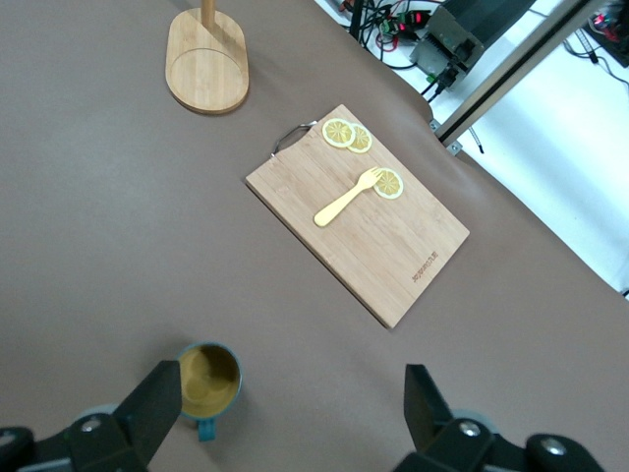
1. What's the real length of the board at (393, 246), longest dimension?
34.9 centimetres.
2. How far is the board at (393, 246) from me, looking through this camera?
63.1 centimetres.
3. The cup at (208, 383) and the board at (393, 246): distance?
34.8 centimetres.
